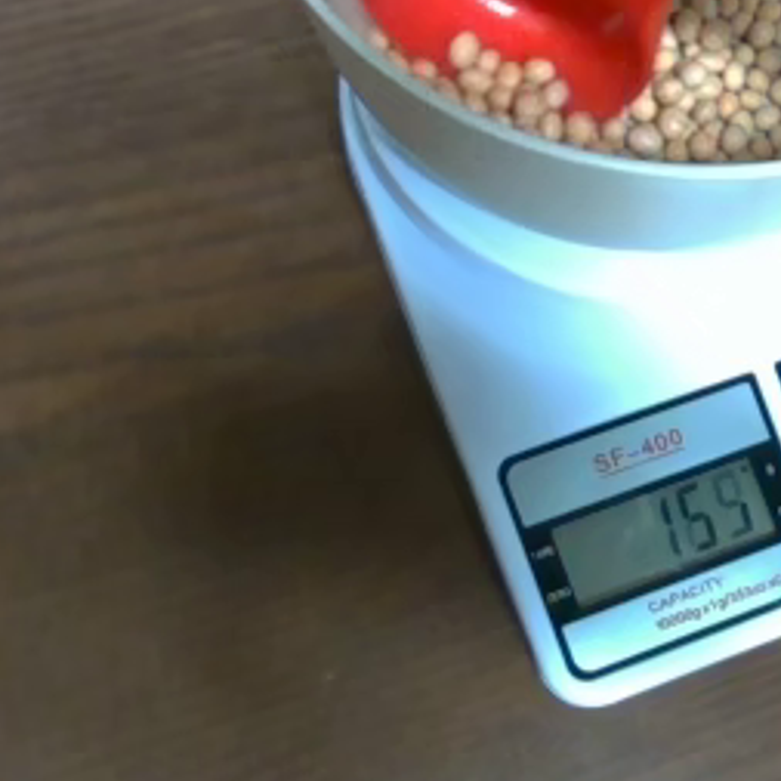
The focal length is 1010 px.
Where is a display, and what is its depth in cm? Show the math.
Position in the image: (699, 517)
Edges: (566, 569), (759, 494)
Size in the image = sqrt((759 - 566)^2 + (569 - 494)^2) = 207 px
Physical size ≈ 5.0 cm
Distance = focal length * physical size / size in the image = 1010 * 5.0 / 207 = 24.4 cm
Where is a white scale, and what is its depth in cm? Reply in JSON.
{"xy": [767, 421], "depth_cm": 24.4}
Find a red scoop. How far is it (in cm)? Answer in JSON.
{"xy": [575, 13], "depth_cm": 22.7}
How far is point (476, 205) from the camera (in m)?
0.217
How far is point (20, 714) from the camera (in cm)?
23.9
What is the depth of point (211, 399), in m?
0.259
